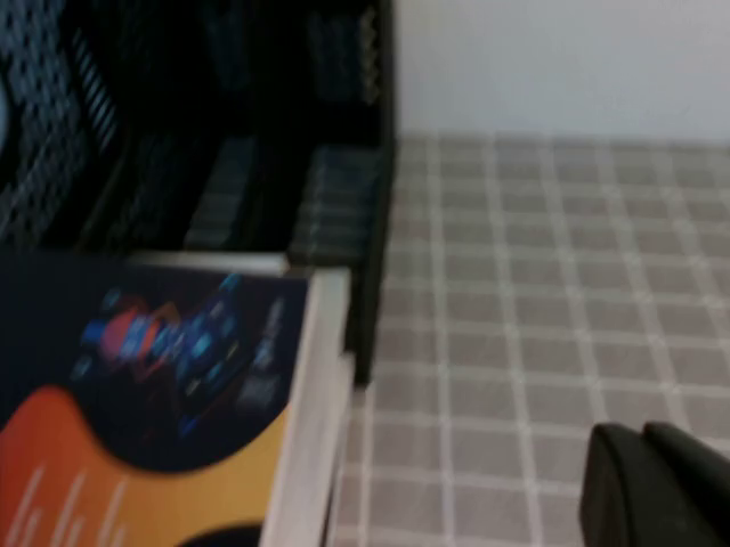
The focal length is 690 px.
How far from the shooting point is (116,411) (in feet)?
0.929

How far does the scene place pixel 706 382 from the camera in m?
0.468

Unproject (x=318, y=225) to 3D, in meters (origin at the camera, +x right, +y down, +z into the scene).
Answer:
(-0.036, -0.051, 0.559)

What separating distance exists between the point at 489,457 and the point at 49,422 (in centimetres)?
25.9

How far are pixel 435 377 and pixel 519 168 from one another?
23.3 centimetres

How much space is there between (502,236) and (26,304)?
35.9cm

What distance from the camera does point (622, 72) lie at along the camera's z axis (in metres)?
0.582

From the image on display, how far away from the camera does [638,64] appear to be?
57.6 cm

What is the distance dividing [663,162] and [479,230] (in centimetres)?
19.0

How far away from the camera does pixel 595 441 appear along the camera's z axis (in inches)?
4.46

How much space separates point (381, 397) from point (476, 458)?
7.2 centimetres

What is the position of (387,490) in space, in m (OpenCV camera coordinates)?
(0.015, 0.122, 0.417)

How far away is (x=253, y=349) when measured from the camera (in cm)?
30.0

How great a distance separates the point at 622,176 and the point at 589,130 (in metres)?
0.058

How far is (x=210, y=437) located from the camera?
0.276 m

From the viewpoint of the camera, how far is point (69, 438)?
27.7 centimetres

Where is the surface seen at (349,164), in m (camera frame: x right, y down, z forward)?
(-0.012, -0.109, 0.606)

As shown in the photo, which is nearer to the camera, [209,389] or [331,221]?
[209,389]

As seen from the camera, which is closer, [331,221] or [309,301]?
[309,301]

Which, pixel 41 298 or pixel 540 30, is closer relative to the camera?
pixel 41 298

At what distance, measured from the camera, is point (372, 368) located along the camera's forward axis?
1.527 ft
